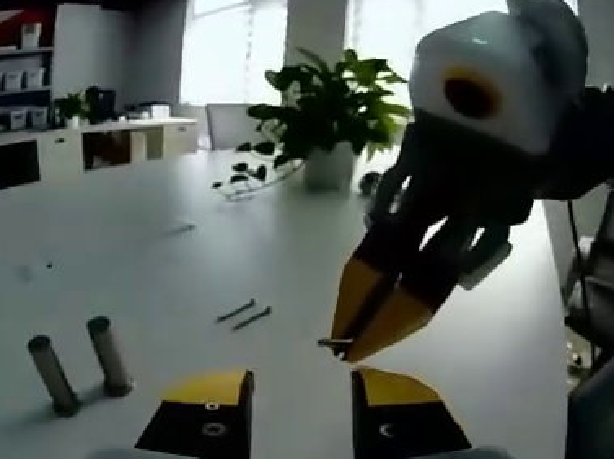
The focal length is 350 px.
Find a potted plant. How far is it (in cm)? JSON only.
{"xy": [339, 114], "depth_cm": 78.3}
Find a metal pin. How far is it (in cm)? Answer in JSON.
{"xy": [64, 399], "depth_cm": 18.5}
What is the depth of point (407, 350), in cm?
30.2
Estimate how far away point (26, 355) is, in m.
0.231
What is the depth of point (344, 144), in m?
0.829
